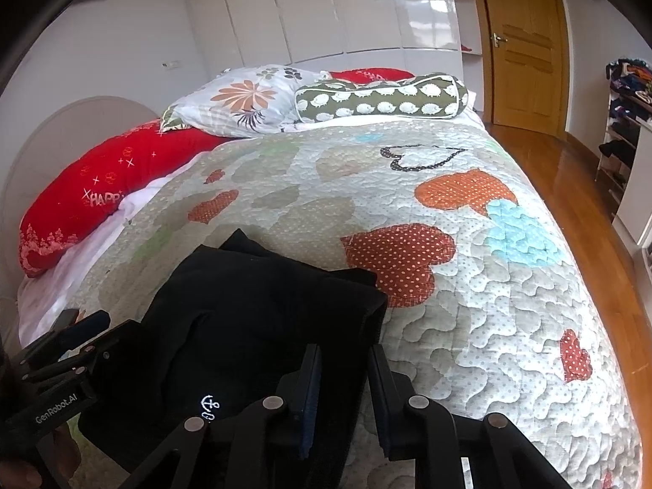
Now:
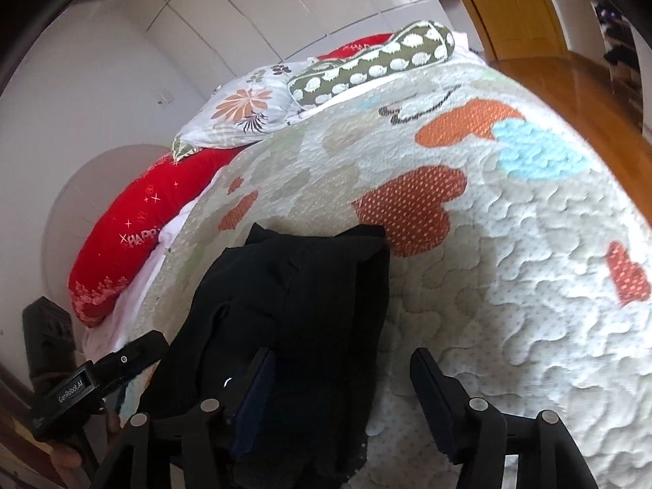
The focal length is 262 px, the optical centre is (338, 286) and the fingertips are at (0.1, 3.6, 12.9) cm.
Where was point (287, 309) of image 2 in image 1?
[287, 340]
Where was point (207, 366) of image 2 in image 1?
[177, 375]
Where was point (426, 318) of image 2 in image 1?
[403, 367]
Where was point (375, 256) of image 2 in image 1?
[378, 309]
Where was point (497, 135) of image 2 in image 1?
[490, 212]
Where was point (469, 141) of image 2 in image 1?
[464, 211]
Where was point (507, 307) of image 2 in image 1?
[474, 370]
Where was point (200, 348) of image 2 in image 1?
[171, 351]
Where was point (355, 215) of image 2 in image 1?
[343, 251]
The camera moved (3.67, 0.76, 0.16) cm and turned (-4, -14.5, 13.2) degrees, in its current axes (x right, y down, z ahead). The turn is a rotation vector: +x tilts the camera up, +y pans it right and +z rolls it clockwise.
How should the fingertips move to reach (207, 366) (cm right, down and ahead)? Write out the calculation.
Same point in image 1: (177, 375)
Lens distortion: significant, but it mostly cancels in the depth
Corrected for the turn = (177, 375) rotated by (4, 14.5, -13.2) degrees = (278, 370)
Shift in x = 278 - 207 = 71 px
Pixels from centre = 278 - 338 = -60 px
Depth = (focal length · move right - pixels from centre · move ahead) / shift = (262 · 3.67 - (-60) · 0.16) / 71 = (961.54 - (-9.6)) / 71 = 971.14 / 71 = 13.7 cm
Right of the camera ≈ -7.8 cm
Down from the camera ≈ 4.8 cm
From the fingertips = (right, down, depth) - fingertips = (-7.8, 4.8, 13.7) - (0.1, 3.6, 12.9) = (-7.9, 1.2, 0.8) cm
Between the fingers? no
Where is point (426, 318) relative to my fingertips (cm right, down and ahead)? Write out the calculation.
Same point in image 1: (403, 367)
Lens distortion: small
Corrected for the turn = (403, 367) rotated by (4, 14.5, -13.2) degrees = (494, 329)
Shift in x = 494 - 426 = 68 px
Pixels from centre = 494 - 338 = 156 px
Depth = (focal length · move right - pixels from centre · move ahead) / shift = (262 · 3.67 - 156 · 0.16) / 68 = (961.54 - 24.96) / 68 = 936.58 / 68 = 13.8 cm
Right of the camera ≈ 4.8 cm
Down from the camera ≈ 1.8 cm
From the fingertips = (right, down, depth) - fingertips = (4.8, 1.8, 13.8) - (0.1, 3.6, 12.9) = (4.7, -1.8, 0.9) cm
Between the fingers? maybe
